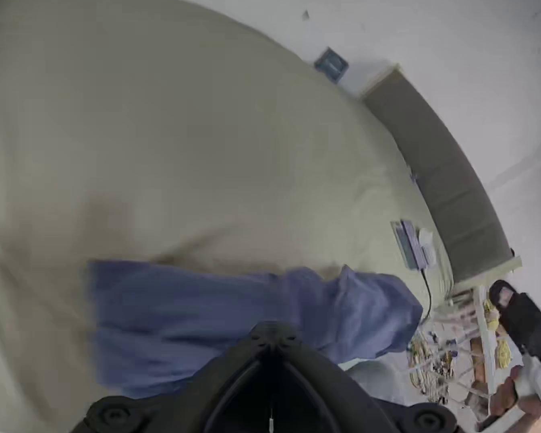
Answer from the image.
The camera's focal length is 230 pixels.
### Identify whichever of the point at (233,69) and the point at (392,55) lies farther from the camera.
point at (392,55)

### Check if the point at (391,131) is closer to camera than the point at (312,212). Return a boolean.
false

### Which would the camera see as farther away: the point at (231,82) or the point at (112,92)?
point at (231,82)

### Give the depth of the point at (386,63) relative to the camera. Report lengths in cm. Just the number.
104.8

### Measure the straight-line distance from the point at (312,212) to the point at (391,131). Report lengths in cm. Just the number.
95.8

